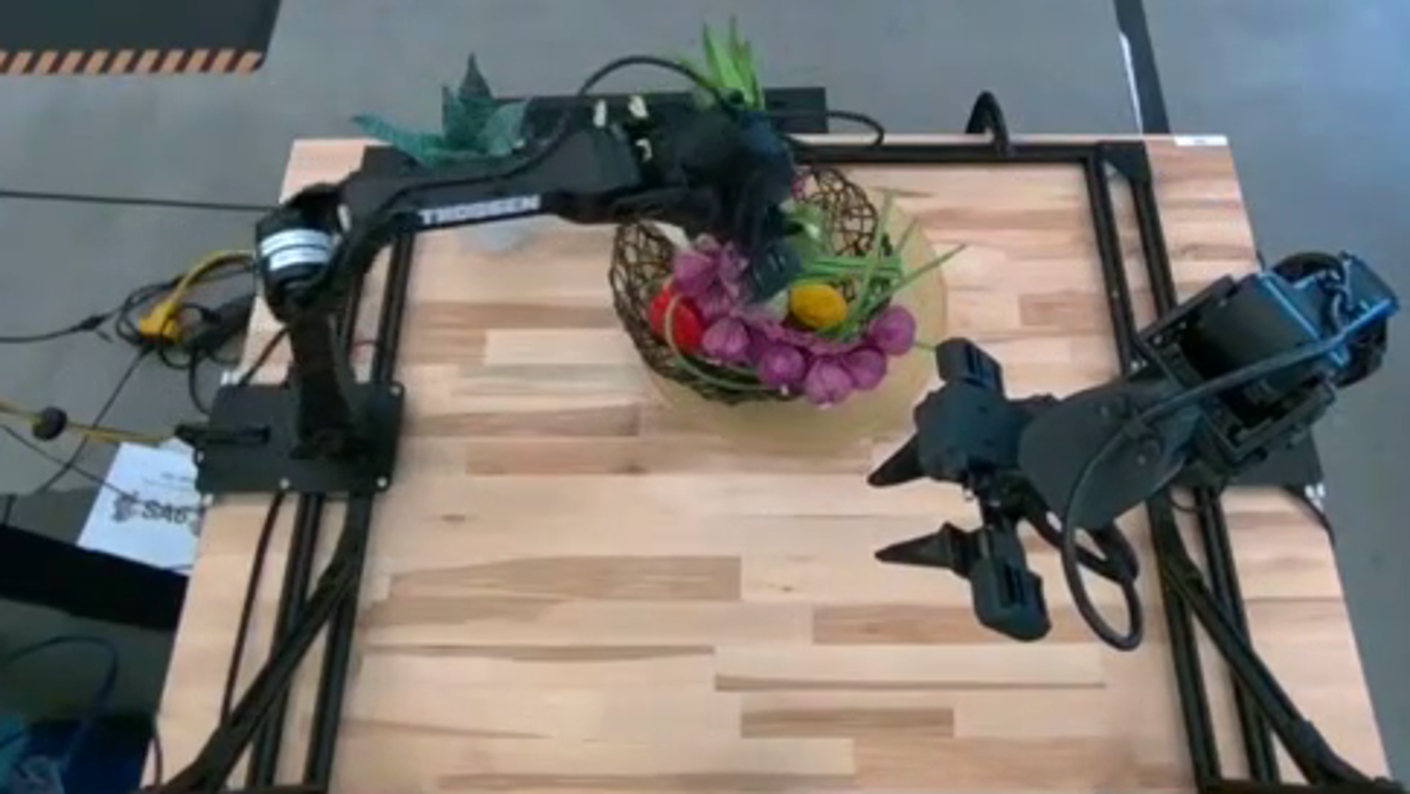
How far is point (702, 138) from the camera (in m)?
0.751
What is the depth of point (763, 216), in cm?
87.4
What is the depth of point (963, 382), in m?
0.510
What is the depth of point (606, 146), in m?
0.747
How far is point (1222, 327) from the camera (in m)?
0.462
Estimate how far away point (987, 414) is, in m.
0.504
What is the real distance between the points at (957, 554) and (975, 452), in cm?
7.4
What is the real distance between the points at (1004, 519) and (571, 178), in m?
0.409
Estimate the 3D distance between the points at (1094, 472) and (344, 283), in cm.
54.2
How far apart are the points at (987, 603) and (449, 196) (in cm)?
47.1
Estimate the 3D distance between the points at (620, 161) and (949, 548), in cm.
39.4
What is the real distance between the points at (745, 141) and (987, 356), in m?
0.272
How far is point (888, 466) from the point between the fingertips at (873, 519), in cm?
3.5
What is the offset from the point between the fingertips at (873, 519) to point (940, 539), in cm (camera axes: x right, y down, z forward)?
3.1, -0.3, -6.0
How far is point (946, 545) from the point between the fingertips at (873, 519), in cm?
7.8
